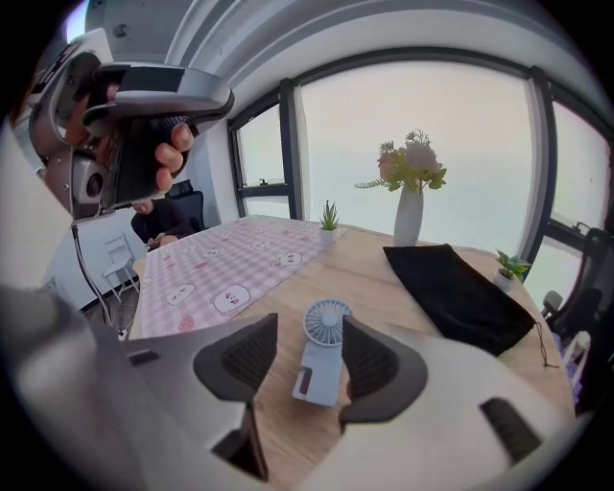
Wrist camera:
Q: The spot at column 262, row 127 vs the spot at column 308, row 241, which is nearer the lens?
A: the spot at column 308, row 241
Q: I'm trying to figure out if the spot at column 192, row 288 or the spot at column 251, row 222 is closer to the camera. Which?
A: the spot at column 192, row 288
Q: How far away does the spot at column 309, row 202 sit from the point where this was shot?
A: 119.0 cm
Q: From the viewpoint of this shot, is the spot at column 221, row 183 under 200 cm away?
A: yes
Q: The spot at column 262, row 127 and the spot at column 308, row 241: distance?
A: 133.8 cm
